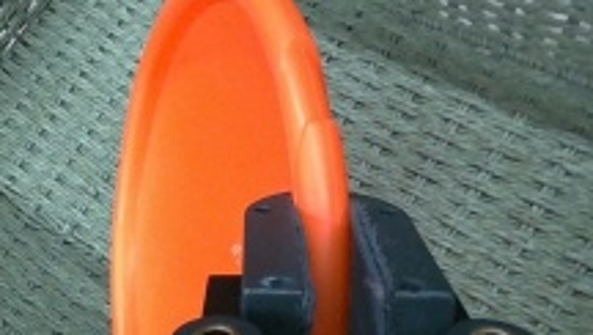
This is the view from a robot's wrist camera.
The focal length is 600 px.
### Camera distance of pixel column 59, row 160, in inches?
13

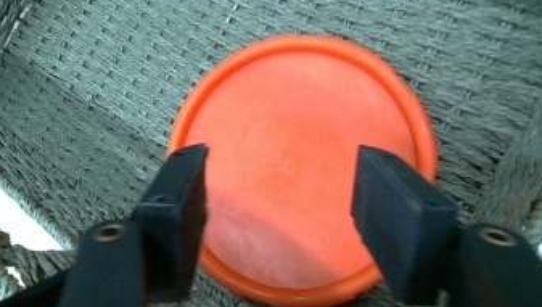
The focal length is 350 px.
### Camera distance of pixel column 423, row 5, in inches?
8

